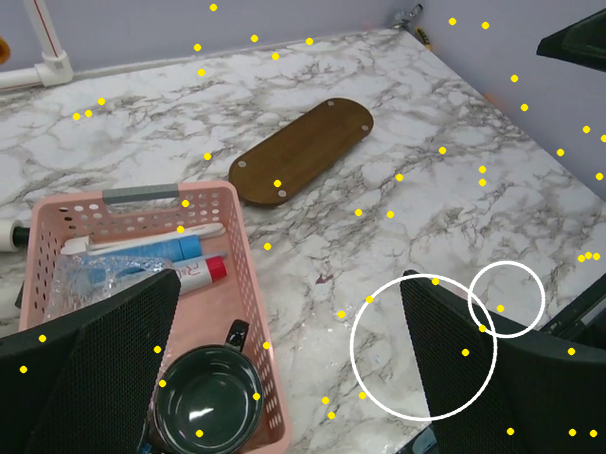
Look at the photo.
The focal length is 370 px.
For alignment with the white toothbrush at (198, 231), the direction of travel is left.
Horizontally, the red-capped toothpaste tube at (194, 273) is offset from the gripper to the left.
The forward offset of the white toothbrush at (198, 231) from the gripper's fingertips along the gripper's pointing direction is 22.4 cm.
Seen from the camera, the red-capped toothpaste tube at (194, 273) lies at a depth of 42.7 cm.
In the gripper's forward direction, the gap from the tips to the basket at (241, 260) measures 16.6 cm.
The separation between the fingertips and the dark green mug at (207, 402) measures 22.1 cm.
